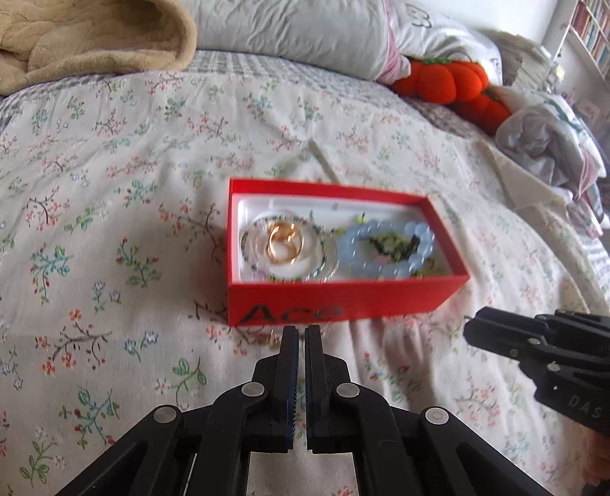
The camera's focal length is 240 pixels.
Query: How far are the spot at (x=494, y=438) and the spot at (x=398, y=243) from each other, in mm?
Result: Straight line: 189 mm.
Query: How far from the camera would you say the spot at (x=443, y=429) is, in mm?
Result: Somewhere near 56 mm.
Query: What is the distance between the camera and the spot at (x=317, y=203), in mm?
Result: 225 mm from the camera.
